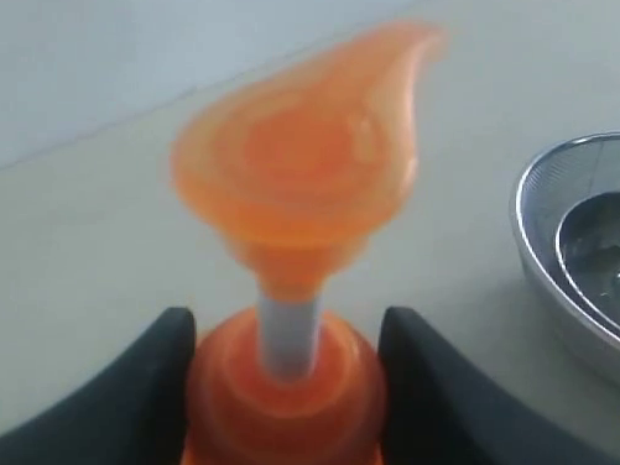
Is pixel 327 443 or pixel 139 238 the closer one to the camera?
pixel 327 443

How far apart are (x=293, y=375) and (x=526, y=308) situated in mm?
350

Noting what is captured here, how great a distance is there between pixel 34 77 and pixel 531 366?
432 mm

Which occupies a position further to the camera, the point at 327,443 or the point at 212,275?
the point at 212,275

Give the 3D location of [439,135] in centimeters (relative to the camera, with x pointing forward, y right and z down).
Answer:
(56.9, 12.1, -9.1)

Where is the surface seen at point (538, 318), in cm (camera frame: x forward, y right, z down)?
(42.0, 15.4, 5.8)

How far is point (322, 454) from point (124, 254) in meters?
0.381

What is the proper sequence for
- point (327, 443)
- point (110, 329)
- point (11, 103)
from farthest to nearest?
point (11, 103), point (110, 329), point (327, 443)

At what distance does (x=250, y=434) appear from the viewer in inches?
4.25

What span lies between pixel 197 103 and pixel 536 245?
1.182 ft

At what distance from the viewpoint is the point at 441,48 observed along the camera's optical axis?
0.674m

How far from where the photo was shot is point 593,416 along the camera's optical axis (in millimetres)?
370

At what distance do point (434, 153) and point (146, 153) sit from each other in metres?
0.261

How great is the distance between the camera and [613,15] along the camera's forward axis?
0.741 m

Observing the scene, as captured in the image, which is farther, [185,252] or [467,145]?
[467,145]

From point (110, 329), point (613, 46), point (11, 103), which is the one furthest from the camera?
point (613, 46)

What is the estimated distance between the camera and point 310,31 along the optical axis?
655 mm

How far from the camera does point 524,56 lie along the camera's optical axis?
0.673 meters

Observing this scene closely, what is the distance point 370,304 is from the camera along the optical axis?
0.428 metres

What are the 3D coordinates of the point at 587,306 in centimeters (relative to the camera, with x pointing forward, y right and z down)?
(34.7, 15.3, 4.1)

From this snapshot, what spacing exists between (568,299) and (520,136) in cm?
26.4

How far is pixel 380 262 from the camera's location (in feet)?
1.499

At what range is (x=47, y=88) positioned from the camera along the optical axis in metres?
0.504
